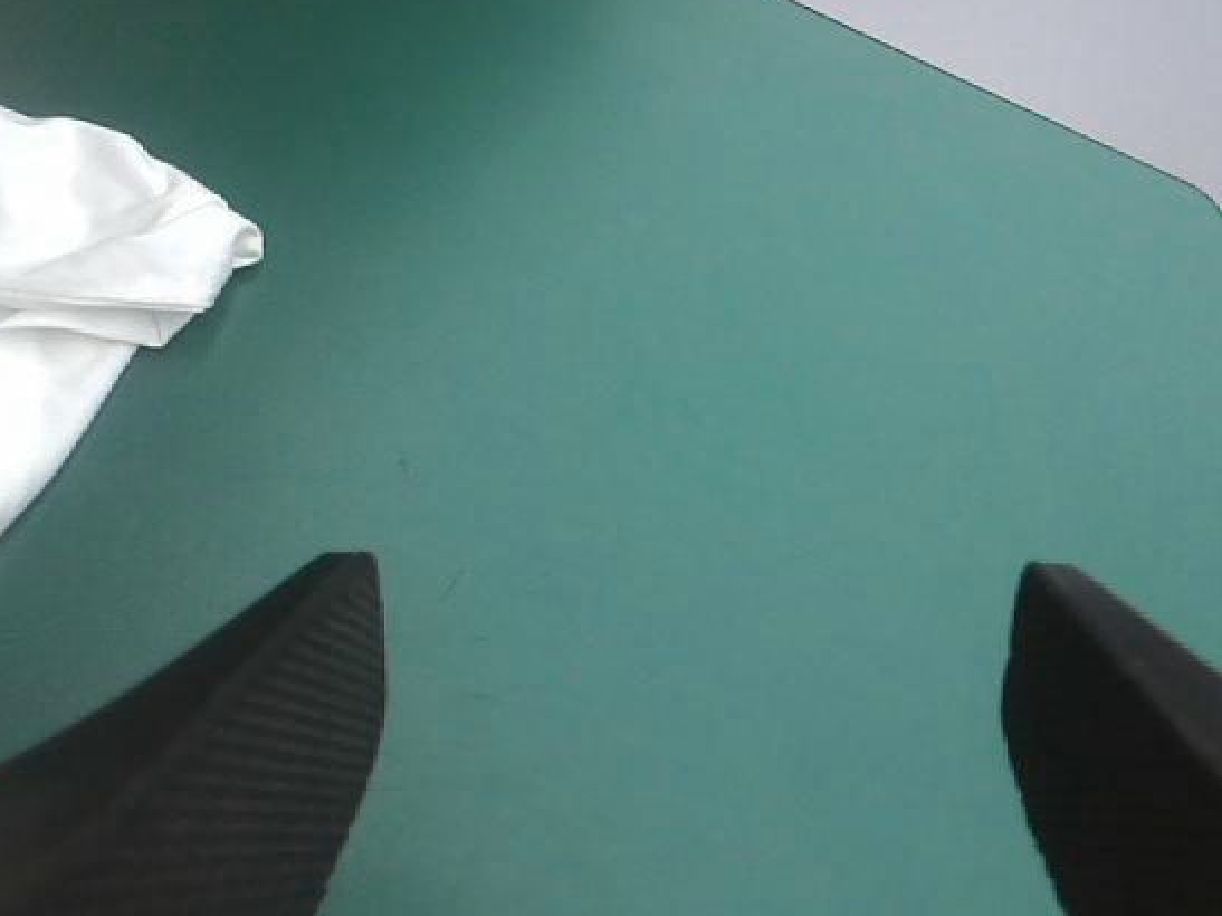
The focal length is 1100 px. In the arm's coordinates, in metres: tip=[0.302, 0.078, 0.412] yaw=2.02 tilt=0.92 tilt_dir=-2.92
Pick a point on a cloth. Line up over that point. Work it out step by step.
Cloth: pixel (99, 246)
Spot straight below the gripper: (420, 873)
Gap right in the image ≈ -0.153 m
Gap up in the image ≈ 0.214 m
Image right, in the arm's axes = (cos(yaw), sin(yaw)) = (cos(2.02), sin(2.02)) = (-0.434, 0.901)
Image up, in the arm's axes = (-sin(yaw), cos(yaw)) = (-0.901, -0.434)
Move = gap right × image right + gap up × image up = -0.153 × (-0.434, 0.901) + 0.214 × (-0.901, -0.434) = (-0.126, -0.231) m
New position = tip + move = (0.302, 0.078) + (-0.126, -0.231) = (0.176, -0.153) m
Distance to move = √((-0.126)² + (-0.231)²) = 0.263 m
Lined up to begin with (within 0.02 m)? 0.263 ≥ 0.02, so no
